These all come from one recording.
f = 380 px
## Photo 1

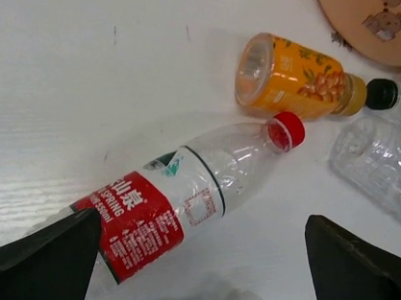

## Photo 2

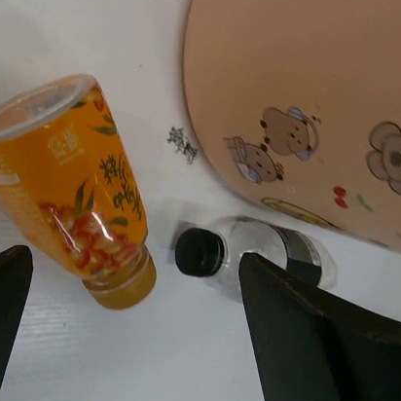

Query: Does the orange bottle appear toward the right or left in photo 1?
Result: right
